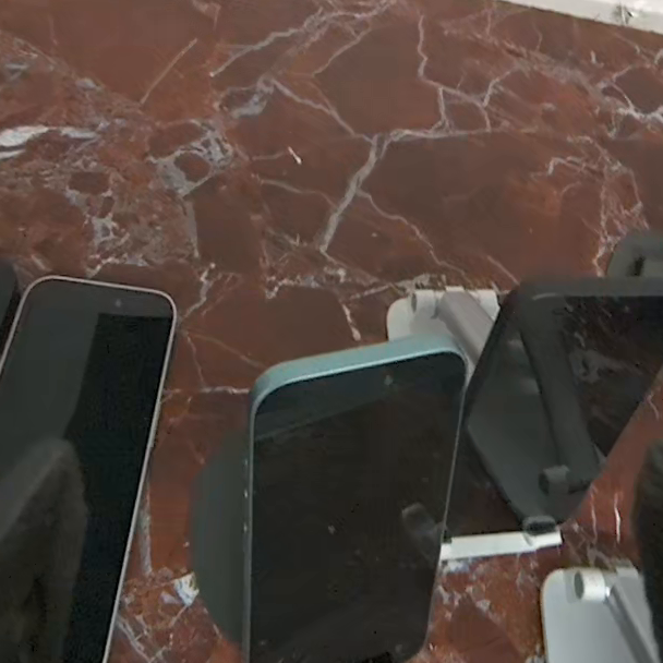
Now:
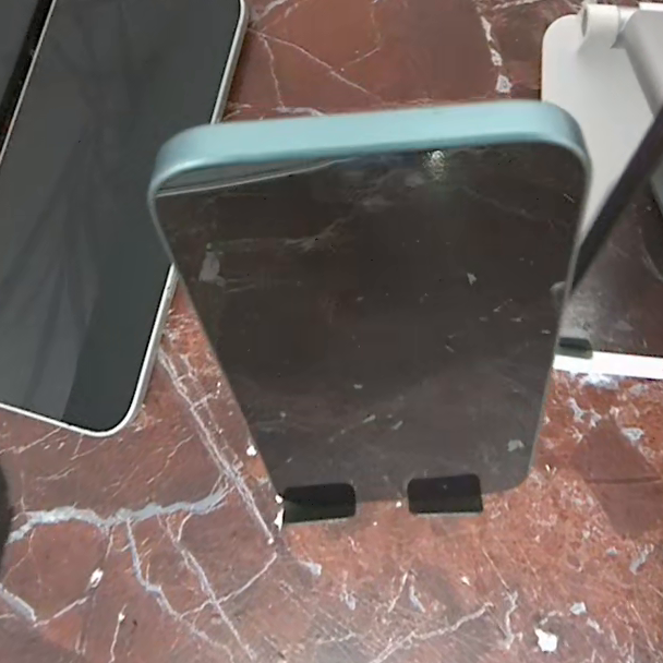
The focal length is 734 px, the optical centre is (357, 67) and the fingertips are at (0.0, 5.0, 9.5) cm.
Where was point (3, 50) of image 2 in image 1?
out of view
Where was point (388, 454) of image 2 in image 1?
[332, 646]
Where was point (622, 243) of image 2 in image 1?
[456, 466]
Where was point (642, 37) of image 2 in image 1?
[452, 309]
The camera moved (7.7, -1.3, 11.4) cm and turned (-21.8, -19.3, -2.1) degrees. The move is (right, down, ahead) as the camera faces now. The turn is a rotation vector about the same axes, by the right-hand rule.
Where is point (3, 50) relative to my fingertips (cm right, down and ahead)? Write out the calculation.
Match in image 1: out of view, so can't triangulate
Depth by eye ≈ 26.5 cm
Right of the camera = (x − centre x) × depth ÷ focal length = (3 − 357) × 26.5 ÷ 734 = -12.8 cm
Down from the camera = (y − centre y) × depth ÷ focal length = (50 − 67) × 26.5 ÷ 734 = -0.6 cm
Offset = (right, down, depth) − fingertips = (-12.8, -0.6, 26.5) − (0.0, 5.0, 9.5) = (-12.8, -5.6, 17.0) cm
Between the fingers? no
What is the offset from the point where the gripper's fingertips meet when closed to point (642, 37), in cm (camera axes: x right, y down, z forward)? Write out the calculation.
Match in image 1: (452, 309)
Lens distortion: small
Without the rotation = (452, 309) rotated by (21.8, 19.3, 2.1) degrees = (711, 37)
Shift in x = 711 − 642 = 69 px
Pixels from centre = 711 − 357 = 354 px
Depth = (focal length × move right − pixels from centre × move ahead) ÷ shift = (734 × 7.7 − 354 × 11.4) ÷ 69 = (5651.8 − 4035.6) ÷ 69 = 1616.2 ÷ 69 = 23.4 cm
Right of the camera = (x − centre x) × depth ÷ focal length = (642 − 357) × 23.4 ÷ 734 = 9.1 cm
Down from the camera = (y − centre y) × depth ÷ focal length = (37 − 67) × 23.4 ÷ 734 = -1.0 cm
Offset = (right, down, depth) − fingertips = (9.1, -1.0, 23.4) − (0.0, 5.0, 9.5) = (9.1, -6.0, 13.9) cm
Between the fingers? no
